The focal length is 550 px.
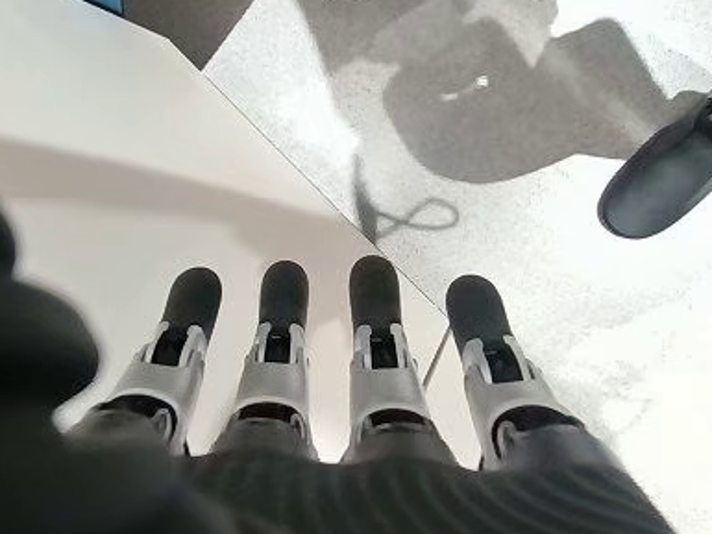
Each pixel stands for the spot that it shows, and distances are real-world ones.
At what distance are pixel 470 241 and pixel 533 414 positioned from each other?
1.489 feet

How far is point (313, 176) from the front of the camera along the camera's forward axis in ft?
1.88

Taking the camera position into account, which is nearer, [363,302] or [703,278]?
[363,302]

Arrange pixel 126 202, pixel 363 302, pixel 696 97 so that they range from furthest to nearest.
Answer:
1. pixel 696 97
2. pixel 126 202
3. pixel 363 302

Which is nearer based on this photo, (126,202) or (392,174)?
(126,202)

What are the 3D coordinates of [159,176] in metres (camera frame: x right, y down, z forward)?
(-0.109, -0.051, 0.294)

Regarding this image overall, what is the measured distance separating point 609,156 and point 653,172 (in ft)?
0.15

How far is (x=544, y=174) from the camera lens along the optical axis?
52.2 cm

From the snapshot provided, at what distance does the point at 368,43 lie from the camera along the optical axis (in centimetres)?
54.8

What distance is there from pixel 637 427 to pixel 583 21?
357 mm

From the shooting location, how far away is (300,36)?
56.6 cm

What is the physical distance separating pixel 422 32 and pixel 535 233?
215 mm

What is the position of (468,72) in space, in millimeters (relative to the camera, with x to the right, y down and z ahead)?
(101, -178, 528)

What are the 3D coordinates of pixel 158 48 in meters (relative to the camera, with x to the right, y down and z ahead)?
(-0.178, -0.196, 0.482)

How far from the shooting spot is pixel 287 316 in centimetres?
13.7

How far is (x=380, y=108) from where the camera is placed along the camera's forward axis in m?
0.55

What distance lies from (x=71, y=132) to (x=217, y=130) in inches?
6.89

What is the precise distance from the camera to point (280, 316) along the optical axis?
0.447 feet

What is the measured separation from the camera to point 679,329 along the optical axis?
502 millimetres

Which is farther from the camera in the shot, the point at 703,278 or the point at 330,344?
the point at 703,278

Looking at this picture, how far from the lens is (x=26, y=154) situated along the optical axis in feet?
0.72

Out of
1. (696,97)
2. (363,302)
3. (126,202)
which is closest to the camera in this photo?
(363,302)

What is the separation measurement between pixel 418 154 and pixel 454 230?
81mm
